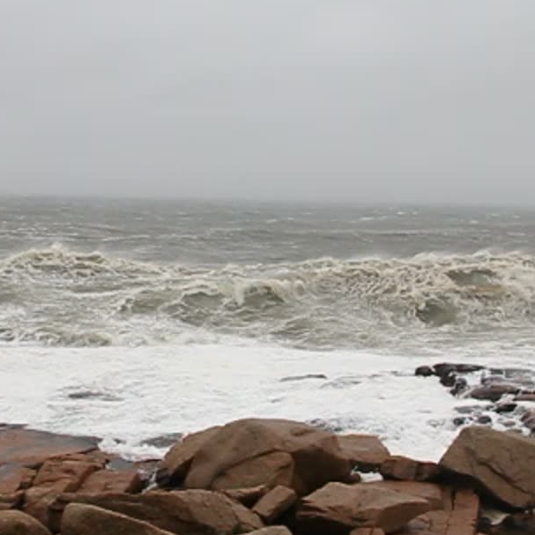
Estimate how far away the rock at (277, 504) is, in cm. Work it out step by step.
Edge pixels: (260, 519), (293, 489)
Physical size ~ 28.7 cm
Apparent size = sqrt((293 - 260)**2 + (519 - 489)**2) = 45 px
Focal length ~ 820 px
Distance from the camera = focal length * physical size / apparent size = 820 * 28.7 / 45 = 523.0 cm
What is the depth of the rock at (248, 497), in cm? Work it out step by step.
Edge pixels: (221, 492), (270, 486)
Physical size ~ 33.1 cm
Apparent size = sqrt((270 - 221)**2 + (492 - 486)**2) = 49 px
Distance from the camera = focal length * physical size / apparent size = 820 * 33.1 / 49 = 553.9 cm
